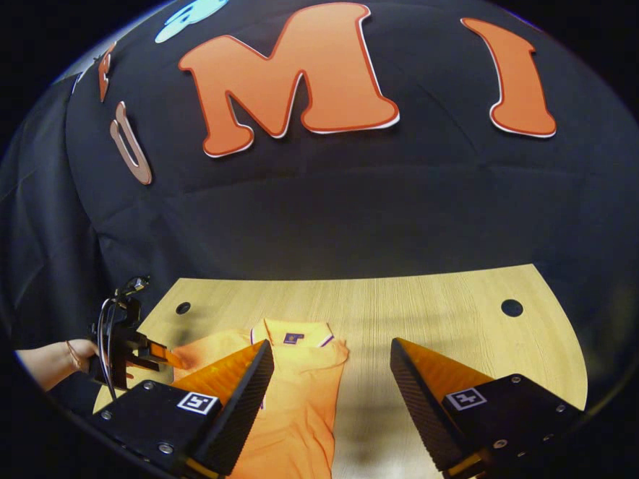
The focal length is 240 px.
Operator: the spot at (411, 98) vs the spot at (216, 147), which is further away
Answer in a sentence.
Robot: Looking at the spot at (411, 98) and the spot at (216, 147), the one further back is the spot at (216, 147).
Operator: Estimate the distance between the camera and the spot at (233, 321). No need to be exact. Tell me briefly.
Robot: The spot at (233, 321) is at a depth of 48 centimeters.
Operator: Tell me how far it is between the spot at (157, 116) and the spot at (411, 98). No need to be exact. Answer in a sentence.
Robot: Between the spot at (157, 116) and the spot at (411, 98), the distance is 49 centimeters.
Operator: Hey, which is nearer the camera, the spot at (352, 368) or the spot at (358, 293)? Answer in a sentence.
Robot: Of the spot at (352, 368) and the spot at (358, 293), the shallower in depth is the spot at (352, 368).
